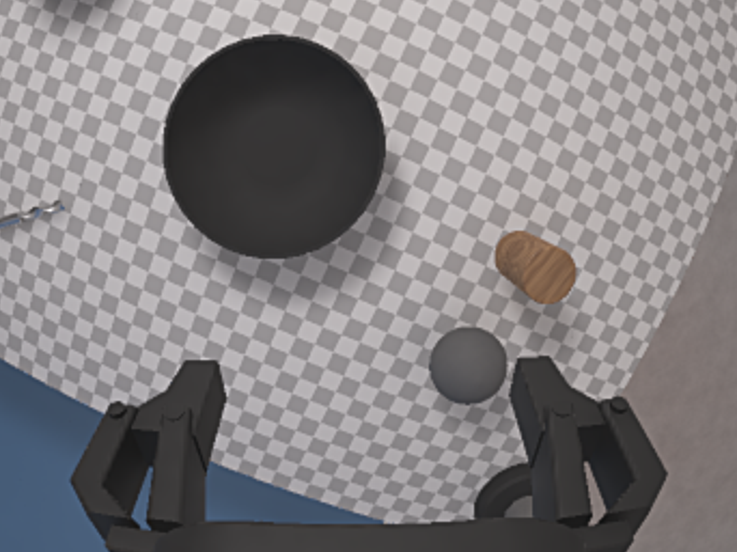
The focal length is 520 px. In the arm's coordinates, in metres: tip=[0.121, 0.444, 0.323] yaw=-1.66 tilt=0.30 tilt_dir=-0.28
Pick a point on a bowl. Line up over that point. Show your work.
Bowl: pixel (274, 147)
Spot straight below the gripper: (346, 231)
Error right in the image ≈ -0.048 m
Error up in the image ≈ 0.060 m
Image right, in the arm's axes = (cos(yaw), sin(yaw)) = (cos(-1.66), sin(-1.66)) = (-0.089, -0.996)
Image up, in the arm's axes = (-sin(yaw), cos(yaw)) = (0.996, -0.089)
Move = error right × image right + error up × image up = -0.048 × (-0.089, -0.996) + 0.060 × (0.996, -0.089) = (0.064, 0.042) m
Goal = tip + move = (0.121, 0.444) + (0.064, 0.042) = (0.185, 0.486) m
Distance to move = √(0.064² + 0.042²) = 0.077 m
Lined up before the move (within 0.02 m)? 0.077 ≥ 0.02, so no
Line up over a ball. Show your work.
Ball: pixel (468, 365)
Spot straight below the gripper: (346, 231)
Error right in the image ≈ 0.079 m
Error up in the image ≈ -0.081 m
Image right, in the arm's axes = (cos(yaw), sin(yaw)) = (cos(-1.66), sin(-1.66)) = (-0.089, -0.996)
Image up, in the arm's axes = (-sin(yaw), cos(yaw)) = (0.996, -0.089)
Move = error right × image right + error up × image up = 0.079 × (-0.089, -0.996) + (-0.081) × (0.996, -0.089) = (-0.088, -0.071) m
Goal = tip + move = (0.121, 0.444) + (-0.088, -0.071) = (0.033, 0.373) m
Distance to move = √((-0.088)² + (-0.071)²) = 0.113 m
Lined up before the move (within 0.02 m)? 0.113 ≥ 0.02, so no
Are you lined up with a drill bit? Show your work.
Drill bit: pixel (26, 216)
Spot straight below the gripper: (346, 231)
Error right in the image ≈ -0.246 m
Error up in the image ≈ 0.020 m
Image right, in the arm's axes = (cos(yaw), sin(yaw)) = (cos(-1.66), sin(-1.66)) = (-0.089, -0.996)
Image up, in the arm's axes = (-sin(yaw), cos(yaw)) = (0.996, -0.089)
Move = error right × image right + error up × image up = -0.246 × (-0.089, -0.996) + 0.020 × (0.996, -0.089) = (0.042, 0.243) m
Goal = tip + move = (0.121, 0.444) + (0.042, 0.243) = (0.163, 0.687) m
Distance to move = √(0.042² + 0.243²) = 0.247 m
Lined up (within 0.02 m)? 0.247 ≥ 0.02, so no
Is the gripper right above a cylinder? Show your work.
Cylinder: pixel (535, 266)
Spot straight below the gripper: (346, 231)
Error right in the image ≈ 0.116 m
Error up in the image ≈ -0.013 m
Image right, in the arm's axes = (cos(yaw), sin(yaw)) = (cos(-1.66), sin(-1.66)) = (-0.089, -0.996)
Image up, in the arm's axes = (-sin(yaw), cos(yaw)) = (0.996, -0.089)
Move = error right × image right + error up × image up = 0.116 × (-0.089, -0.996) + (-0.013) × (0.996, -0.089) = (-0.023, -0.114) m
Goal = tip + move = (0.121, 0.444) + (-0.023, -0.114) = (0.098, 0.330) m
Distance to move = √((-0.023)² + (-0.114)²) = 0.116 m
Lined up (within 0.02 m)? 0.116 ≥ 0.02, so no
